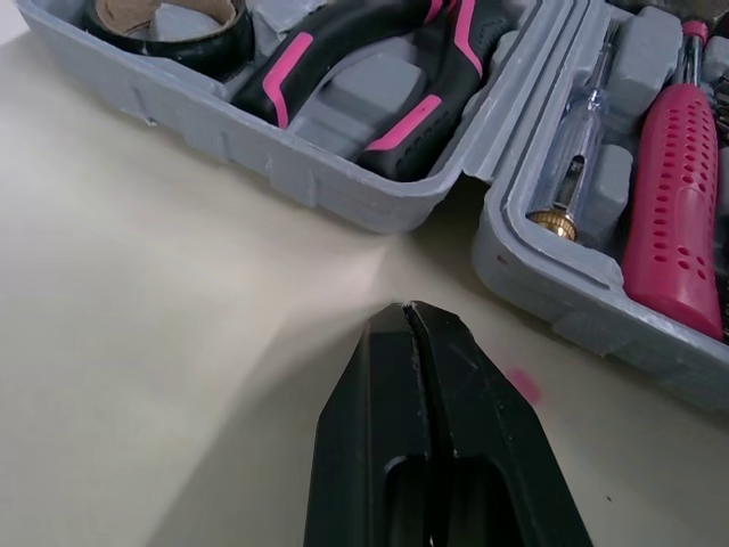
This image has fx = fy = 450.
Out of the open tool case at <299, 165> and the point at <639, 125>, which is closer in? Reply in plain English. Looking at the open tool case at <299, 165> and the point at <639, 125>, the camera sits closer to the open tool case at <299, 165>.
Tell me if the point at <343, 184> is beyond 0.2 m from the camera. nope
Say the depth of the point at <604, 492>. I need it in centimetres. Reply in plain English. From the viewpoint of this photo, the point at <604, 492> is 8.4 cm away.
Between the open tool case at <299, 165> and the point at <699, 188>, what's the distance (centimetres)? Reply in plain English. The straight-line distance between the open tool case at <299, 165> and the point at <699, 188> is 10.2 cm.
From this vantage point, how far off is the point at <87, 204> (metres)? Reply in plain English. From the lens, the point at <87, 204> is about 0.105 m away.
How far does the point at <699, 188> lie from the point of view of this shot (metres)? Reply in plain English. In this image, the depth of the point at <699, 188> is roughly 0.114 m.
